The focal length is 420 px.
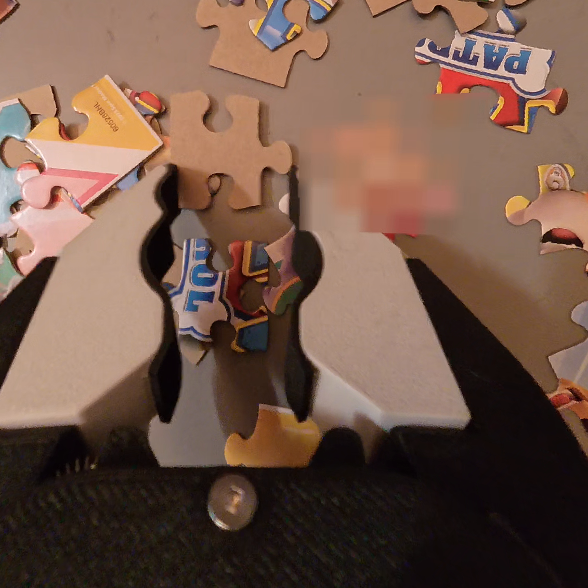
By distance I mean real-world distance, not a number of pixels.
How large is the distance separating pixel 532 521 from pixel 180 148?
137 millimetres

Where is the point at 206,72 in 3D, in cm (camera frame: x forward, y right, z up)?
(14.3, -3.4, 8.5)

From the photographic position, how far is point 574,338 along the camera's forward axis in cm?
17.4

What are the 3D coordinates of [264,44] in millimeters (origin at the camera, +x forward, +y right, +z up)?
(143, -11, 94)

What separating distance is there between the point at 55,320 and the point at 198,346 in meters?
0.085

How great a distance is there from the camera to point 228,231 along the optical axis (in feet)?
0.505

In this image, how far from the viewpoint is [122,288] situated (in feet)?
0.273

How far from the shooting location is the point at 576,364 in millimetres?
175

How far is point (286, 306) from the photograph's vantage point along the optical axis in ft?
0.525

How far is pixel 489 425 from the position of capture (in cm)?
7.2

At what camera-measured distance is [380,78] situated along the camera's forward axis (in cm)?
15.2

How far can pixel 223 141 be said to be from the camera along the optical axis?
0.147 metres

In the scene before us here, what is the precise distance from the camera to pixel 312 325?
0.268ft

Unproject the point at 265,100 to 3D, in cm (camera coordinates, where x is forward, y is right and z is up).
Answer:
(14.8, -1.1, 7.4)
